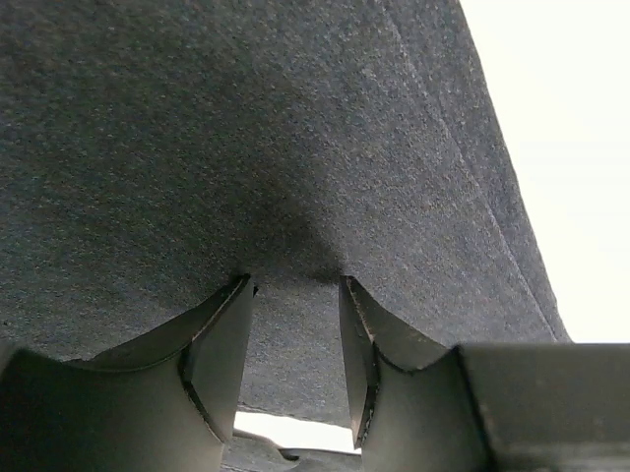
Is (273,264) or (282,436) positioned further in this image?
(282,436)

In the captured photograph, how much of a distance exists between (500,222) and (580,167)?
3.2 centimetres

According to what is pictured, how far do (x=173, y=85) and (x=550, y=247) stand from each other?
0.159 meters

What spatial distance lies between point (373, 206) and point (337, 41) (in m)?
0.055

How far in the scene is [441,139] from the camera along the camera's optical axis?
4.49 inches

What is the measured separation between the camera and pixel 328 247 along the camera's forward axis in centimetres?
13.9

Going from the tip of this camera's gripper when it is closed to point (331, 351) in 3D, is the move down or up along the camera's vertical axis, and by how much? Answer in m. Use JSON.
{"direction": "down", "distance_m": 0.039}

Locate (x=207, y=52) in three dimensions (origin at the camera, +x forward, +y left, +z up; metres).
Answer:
(0.087, 0.023, 0.043)

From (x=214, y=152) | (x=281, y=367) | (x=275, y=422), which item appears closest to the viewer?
(x=214, y=152)

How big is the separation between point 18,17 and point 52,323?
0.106 metres

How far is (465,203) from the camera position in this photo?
5.31 inches

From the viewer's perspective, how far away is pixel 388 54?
3.70 inches

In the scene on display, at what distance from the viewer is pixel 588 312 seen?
217 millimetres

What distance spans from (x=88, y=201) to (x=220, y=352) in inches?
2.28

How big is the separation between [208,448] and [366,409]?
0.042 metres

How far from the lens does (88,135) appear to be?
96 millimetres

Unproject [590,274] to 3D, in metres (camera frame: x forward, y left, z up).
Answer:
(0.188, -0.139, -0.017)

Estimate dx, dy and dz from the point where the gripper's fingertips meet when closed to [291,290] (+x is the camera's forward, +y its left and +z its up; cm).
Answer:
(0.4, 0.1, -0.3)

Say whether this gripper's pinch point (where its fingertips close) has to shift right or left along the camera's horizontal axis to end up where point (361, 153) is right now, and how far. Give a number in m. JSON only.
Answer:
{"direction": "right", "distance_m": 0.021}

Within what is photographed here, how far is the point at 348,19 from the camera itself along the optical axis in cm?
8.7

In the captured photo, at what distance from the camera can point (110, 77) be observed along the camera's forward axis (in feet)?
0.288

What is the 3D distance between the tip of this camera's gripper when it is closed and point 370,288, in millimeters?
34

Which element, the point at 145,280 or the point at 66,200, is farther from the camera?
the point at 145,280

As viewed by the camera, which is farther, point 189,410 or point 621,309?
point 621,309

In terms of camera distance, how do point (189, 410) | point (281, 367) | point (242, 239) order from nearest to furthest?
point (189, 410) < point (242, 239) < point (281, 367)

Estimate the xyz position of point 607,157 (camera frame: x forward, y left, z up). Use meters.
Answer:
(0.136, -0.107, 0.029)

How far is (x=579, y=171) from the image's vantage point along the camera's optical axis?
5.40 inches
